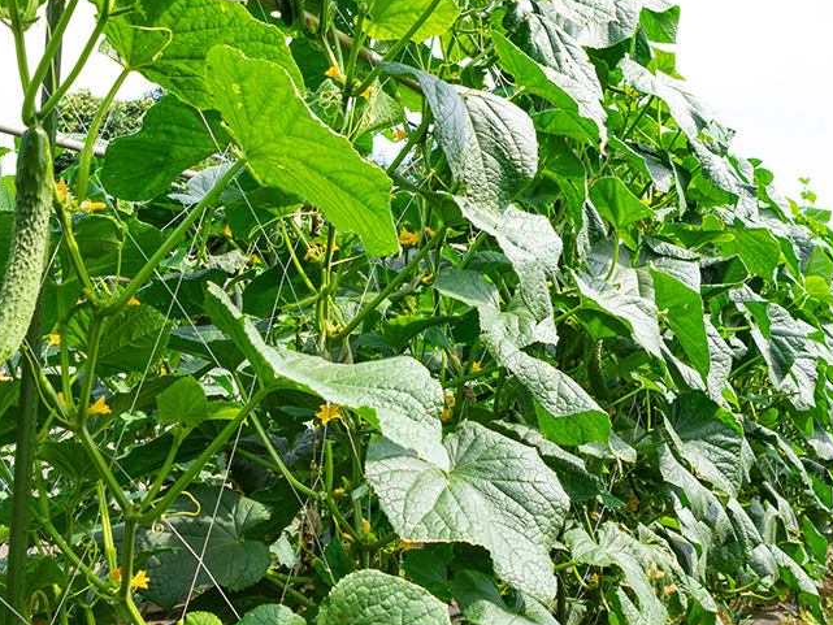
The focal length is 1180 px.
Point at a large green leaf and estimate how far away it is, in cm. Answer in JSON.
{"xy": [347, 383], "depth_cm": 101.7}
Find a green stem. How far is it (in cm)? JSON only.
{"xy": [170, 241], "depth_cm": 104.6}
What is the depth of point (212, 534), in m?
1.50
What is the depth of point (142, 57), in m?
1.07
